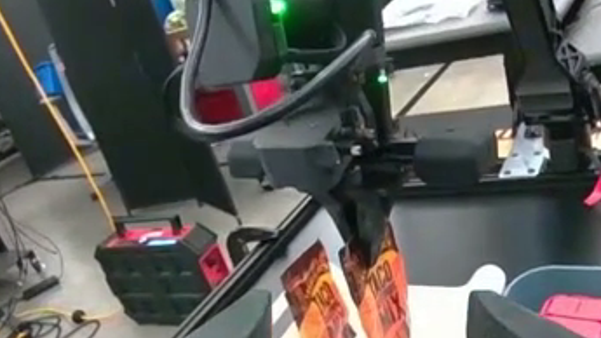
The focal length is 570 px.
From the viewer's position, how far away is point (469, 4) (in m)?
1.160

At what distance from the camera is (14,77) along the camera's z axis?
15.758 feet

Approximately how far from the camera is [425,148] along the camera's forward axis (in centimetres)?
34.2

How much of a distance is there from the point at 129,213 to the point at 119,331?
1403 millimetres

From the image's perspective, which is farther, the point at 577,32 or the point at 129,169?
the point at 129,169

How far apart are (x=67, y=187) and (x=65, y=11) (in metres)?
1.977

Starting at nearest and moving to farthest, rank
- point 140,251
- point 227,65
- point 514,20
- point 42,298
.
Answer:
point 227,65, point 514,20, point 140,251, point 42,298

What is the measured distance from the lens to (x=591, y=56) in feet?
3.028

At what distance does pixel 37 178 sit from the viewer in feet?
17.320

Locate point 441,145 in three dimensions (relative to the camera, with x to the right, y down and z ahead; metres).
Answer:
(0.085, -0.014, 0.338)

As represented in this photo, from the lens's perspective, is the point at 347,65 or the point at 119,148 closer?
the point at 347,65

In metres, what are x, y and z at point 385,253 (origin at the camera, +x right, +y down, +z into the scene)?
(0.065, 0.065, 0.426)

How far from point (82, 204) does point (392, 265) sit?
161.96 inches

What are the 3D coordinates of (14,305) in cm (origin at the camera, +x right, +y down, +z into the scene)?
(-151.4, 72.8, 298.2)

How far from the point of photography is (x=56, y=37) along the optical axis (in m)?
3.373

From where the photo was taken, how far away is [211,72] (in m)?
0.323

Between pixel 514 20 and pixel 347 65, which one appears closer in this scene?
pixel 347 65

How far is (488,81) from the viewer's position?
12.065 feet

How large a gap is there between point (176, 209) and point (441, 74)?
78.03 inches

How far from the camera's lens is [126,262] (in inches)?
87.93

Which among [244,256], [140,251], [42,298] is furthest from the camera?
[42,298]

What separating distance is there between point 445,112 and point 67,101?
2648mm

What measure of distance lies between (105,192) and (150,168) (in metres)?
0.981
